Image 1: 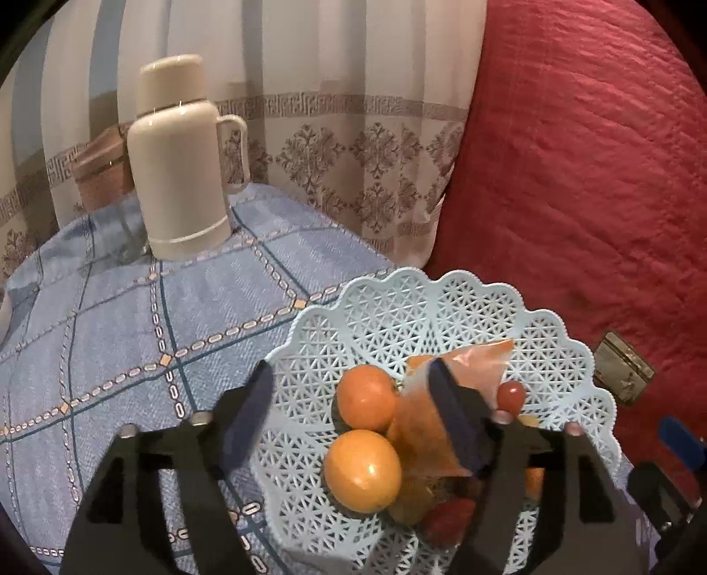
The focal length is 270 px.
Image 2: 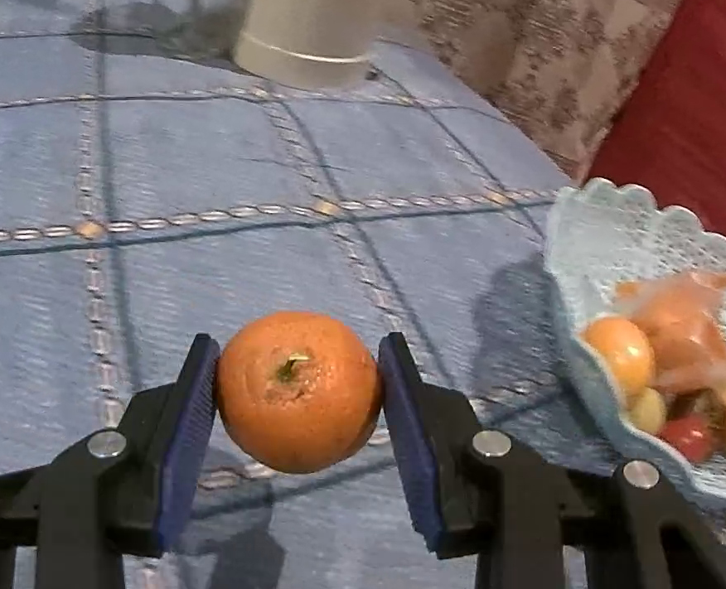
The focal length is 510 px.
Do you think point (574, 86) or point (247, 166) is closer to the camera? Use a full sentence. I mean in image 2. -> Of the two, point (574, 86) and point (247, 166), the one nearest the camera is point (247, 166).
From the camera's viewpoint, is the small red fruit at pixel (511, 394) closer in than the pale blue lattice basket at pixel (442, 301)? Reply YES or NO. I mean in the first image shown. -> YES
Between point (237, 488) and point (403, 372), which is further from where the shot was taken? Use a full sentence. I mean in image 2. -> Between point (403, 372) and point (237, 488), the more distant from the lens is point (237, 488).
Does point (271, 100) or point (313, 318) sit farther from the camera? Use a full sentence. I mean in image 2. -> Of point (271, 100) and point (313, 318), the one with the larger depth is point (271, 100).
